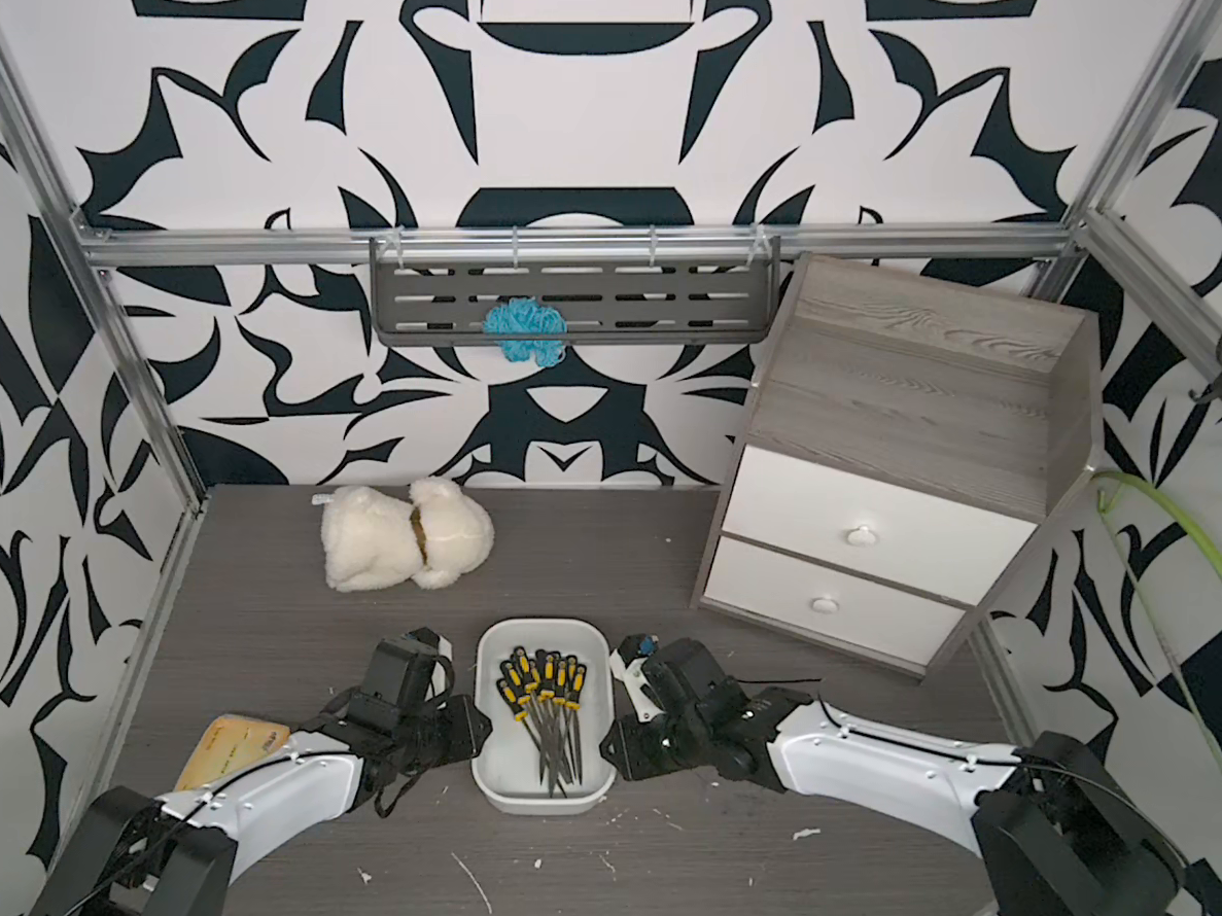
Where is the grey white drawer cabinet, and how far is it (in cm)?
(903, 437), 84.4 cm
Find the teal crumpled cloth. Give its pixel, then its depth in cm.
(516, 315), 92.3 cm
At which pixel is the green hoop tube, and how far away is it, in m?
(1111, 477), 0.873 m
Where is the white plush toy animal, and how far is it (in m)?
(372, 539), 1.010 m
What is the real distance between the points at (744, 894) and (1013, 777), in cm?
43.2
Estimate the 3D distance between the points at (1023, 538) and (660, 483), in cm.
56.4
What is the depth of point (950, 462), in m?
0.822
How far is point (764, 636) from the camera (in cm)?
104.9
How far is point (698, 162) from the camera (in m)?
0.882
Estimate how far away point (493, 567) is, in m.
1.098
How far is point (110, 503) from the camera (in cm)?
104.4
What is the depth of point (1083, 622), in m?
0.949
